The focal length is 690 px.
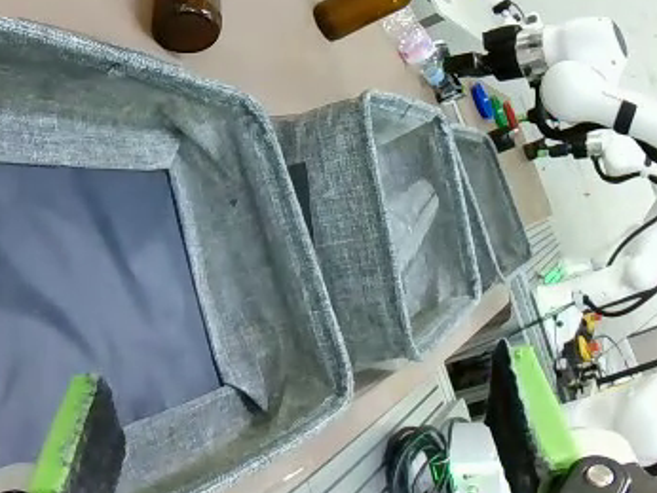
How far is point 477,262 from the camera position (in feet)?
2.554

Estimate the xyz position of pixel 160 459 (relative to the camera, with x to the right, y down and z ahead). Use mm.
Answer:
(-95, 124, 377)

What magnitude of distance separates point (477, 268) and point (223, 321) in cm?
39.1

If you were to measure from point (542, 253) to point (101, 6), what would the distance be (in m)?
2.297

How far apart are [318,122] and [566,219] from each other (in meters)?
3.002

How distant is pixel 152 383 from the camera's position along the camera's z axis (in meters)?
0.395

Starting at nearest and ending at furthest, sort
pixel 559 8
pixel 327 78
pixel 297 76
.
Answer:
pixel 297 76 < pixel 327 78 < pixel 559 8

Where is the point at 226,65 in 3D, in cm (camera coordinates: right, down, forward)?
(-9.0, -16.1, 59.4)

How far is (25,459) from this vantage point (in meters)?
0.300

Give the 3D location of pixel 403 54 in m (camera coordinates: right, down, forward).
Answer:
(0.128, -0.320, 1.117)

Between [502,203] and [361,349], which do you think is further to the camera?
[502,203]

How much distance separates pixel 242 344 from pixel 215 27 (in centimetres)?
23.9

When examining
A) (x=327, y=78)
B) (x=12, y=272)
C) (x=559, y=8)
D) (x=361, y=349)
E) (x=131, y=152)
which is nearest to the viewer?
(x=12, y=272)

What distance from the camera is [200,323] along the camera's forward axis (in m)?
0.454

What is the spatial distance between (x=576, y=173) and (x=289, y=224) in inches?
121.20

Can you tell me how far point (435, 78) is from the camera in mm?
1209

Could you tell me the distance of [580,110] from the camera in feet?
3.217

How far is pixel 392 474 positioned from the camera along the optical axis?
91.2 cm

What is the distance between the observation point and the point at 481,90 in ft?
7.813

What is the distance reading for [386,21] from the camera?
1096 mm

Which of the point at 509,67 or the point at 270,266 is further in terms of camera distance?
the point at 509,67

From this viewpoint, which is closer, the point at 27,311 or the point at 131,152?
the point at 27,311

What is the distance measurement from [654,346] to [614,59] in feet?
5.939
